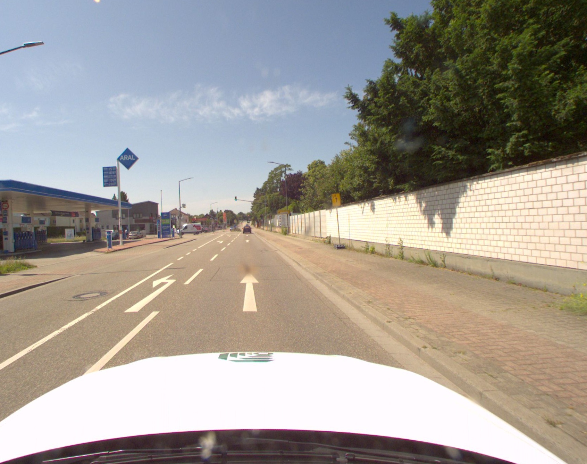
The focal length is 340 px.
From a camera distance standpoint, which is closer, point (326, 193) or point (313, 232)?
point (326, 193)

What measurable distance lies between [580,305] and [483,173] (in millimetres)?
3599

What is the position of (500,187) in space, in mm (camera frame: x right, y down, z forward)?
(4168, -909, 7725)

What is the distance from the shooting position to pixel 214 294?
24.0 ft

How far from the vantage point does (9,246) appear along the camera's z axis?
77.2ft

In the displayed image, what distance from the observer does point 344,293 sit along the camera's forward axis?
7120mm

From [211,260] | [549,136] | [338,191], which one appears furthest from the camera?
[338,191]

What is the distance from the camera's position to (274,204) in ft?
194

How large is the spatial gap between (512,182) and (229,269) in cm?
806

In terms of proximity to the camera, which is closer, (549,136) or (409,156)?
(549,136)

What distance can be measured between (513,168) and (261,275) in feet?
21.1

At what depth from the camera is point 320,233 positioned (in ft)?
82.5

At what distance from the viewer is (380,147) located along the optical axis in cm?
1197

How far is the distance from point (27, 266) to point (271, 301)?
13466 mm

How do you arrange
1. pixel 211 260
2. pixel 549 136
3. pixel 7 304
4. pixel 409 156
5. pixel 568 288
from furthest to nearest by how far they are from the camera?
pixel 211 260 > pixel 409 156 > pixel 549 136 > pixel 7 304 > pixel 568 288

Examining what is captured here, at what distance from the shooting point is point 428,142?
9459 millimetres

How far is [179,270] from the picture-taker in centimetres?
1154

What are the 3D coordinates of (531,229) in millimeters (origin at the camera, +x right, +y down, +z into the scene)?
(4323, -64, 7051)

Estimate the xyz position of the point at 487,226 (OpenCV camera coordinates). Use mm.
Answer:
(4166, -135, 8213)

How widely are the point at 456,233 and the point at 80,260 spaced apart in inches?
715

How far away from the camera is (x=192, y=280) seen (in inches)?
364

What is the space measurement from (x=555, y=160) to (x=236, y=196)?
197 feet

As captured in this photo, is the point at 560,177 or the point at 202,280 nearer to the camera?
the point at 560,177
